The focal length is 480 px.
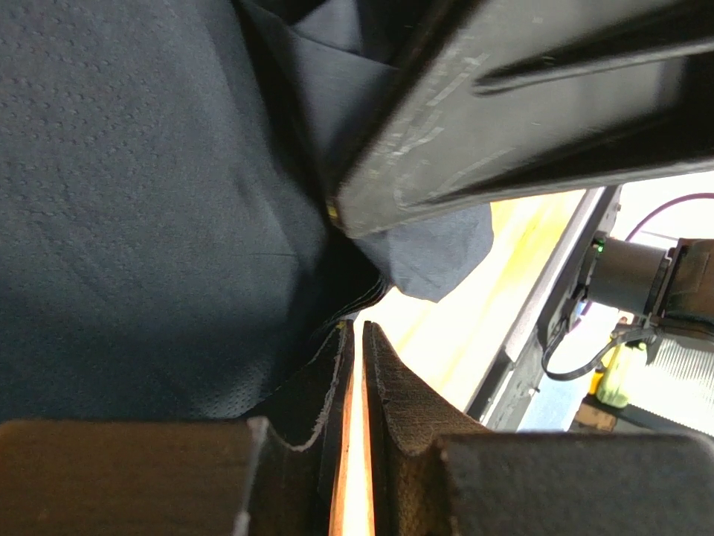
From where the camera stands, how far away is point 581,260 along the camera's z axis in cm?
43.1

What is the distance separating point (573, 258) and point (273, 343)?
1.148 ft

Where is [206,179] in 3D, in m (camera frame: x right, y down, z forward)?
(-0.031, -0.018, 0.101)

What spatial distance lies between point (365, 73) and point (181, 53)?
0.03m

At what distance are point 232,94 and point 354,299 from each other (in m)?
0.08

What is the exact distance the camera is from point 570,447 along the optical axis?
0.105ft

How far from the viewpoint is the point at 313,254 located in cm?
13.5

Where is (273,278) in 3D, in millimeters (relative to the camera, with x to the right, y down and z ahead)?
(-22, 3, 126)

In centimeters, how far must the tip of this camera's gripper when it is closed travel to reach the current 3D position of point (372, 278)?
2.1

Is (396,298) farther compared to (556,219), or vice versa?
(556,219)

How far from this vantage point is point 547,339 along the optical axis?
16.09 inches

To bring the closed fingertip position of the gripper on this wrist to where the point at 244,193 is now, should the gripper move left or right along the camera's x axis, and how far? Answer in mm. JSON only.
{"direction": "left", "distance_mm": 26}

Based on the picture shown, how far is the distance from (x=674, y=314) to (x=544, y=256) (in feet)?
0.44

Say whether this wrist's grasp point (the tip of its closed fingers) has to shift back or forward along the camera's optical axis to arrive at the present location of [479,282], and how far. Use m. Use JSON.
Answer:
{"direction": "forward", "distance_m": 0.109}

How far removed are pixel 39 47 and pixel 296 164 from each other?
59mm

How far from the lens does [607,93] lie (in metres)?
0.09

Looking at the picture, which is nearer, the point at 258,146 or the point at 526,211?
the point at 258,146

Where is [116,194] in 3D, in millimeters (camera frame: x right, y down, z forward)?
(-43, -13, 87)

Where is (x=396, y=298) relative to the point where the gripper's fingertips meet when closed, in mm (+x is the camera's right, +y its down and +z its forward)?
(15, -9, 37)

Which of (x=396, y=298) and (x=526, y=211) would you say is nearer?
(x=396, y=298)

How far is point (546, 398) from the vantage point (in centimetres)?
51.9

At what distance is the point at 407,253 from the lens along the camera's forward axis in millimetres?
141

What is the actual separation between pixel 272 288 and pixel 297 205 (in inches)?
0.89

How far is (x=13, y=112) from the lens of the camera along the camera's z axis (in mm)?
71

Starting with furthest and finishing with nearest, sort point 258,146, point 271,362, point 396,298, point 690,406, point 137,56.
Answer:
point 690,406, point 396,298, point 271,362, point 258,146, point 137,56

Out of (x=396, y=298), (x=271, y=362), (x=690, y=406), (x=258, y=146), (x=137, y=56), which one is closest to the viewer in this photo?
(x=137, y=56)

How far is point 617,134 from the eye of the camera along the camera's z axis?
9.8cm
